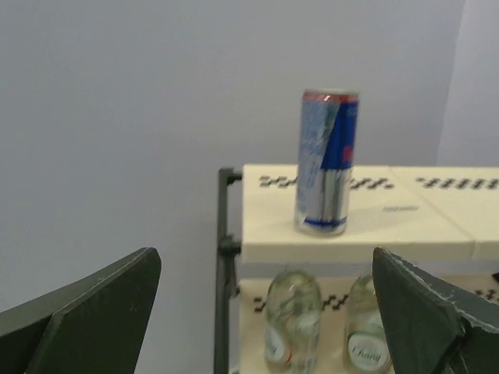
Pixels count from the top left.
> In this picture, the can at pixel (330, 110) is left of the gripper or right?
right
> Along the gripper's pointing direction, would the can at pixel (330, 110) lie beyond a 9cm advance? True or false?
true
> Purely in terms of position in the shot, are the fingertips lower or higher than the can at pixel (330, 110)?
lower
